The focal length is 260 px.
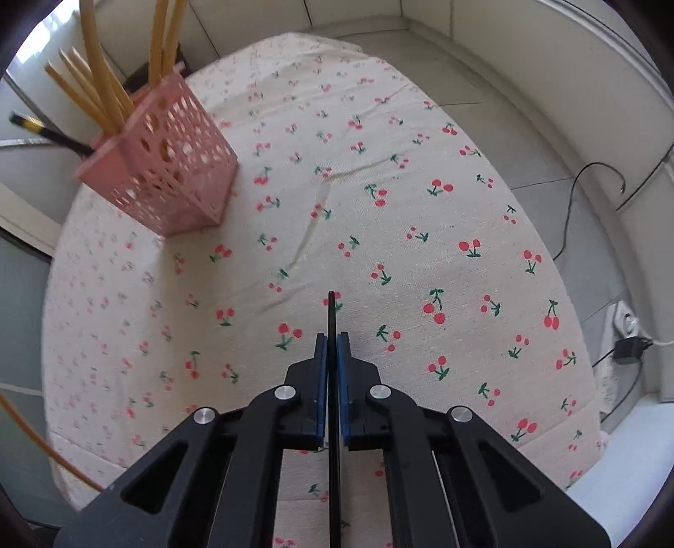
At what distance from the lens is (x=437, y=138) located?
0.164 metres

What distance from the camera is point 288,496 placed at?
108mm

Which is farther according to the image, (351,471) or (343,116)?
(343,116)

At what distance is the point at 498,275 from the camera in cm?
12.6

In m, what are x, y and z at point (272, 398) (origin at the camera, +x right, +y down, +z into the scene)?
(-0.018, 0.036, 0.072)

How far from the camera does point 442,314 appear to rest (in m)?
0.127

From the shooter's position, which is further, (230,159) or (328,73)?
(328,73)

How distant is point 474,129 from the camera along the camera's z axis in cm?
47.7

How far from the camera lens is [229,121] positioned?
0.219 meters

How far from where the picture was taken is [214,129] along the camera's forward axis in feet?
0.509

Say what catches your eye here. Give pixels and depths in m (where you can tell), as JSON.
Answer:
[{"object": "cable", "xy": [573, 185]}, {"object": "cherry-print tablecloth", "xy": [400, 202], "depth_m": 0.152}, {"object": "holder", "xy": [169, 169], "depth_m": 0.118}, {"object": "thin black chopstick", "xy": [333, 380]}]

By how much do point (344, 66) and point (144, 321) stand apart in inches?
12.87

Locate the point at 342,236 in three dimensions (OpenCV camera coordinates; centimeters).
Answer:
(0.6, -2.5, 15.2)

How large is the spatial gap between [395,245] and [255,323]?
9.2 cm

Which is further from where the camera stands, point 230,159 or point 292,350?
point 230,159

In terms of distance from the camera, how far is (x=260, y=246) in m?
0.162

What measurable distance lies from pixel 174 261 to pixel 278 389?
15.3cm

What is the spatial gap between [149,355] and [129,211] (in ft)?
0.356
